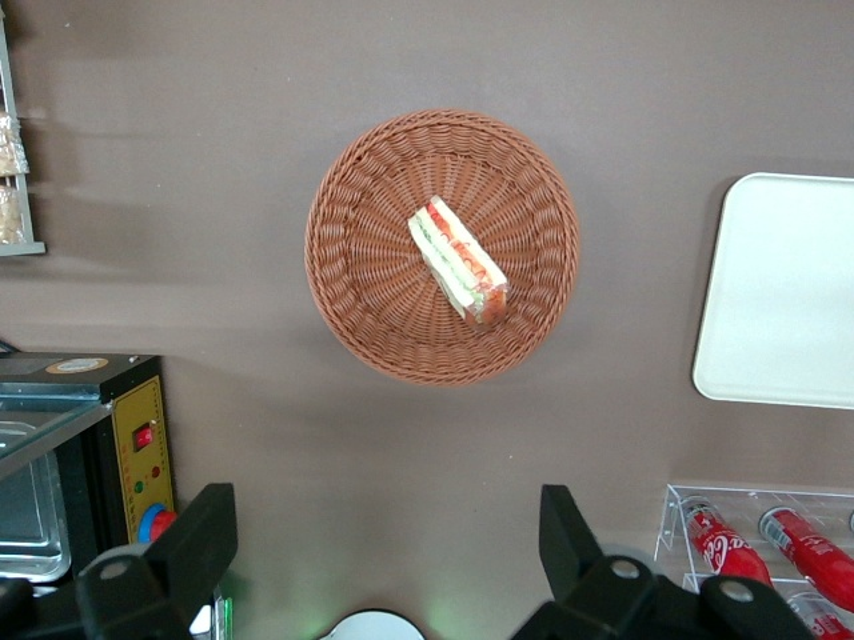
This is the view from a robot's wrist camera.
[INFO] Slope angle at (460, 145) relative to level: 54°
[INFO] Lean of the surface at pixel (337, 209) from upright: 32°
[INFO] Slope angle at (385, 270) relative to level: 3°
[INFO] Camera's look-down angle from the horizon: 78°
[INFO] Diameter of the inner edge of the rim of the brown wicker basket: 10.8 in
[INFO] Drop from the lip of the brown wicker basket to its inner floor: 1.7 in
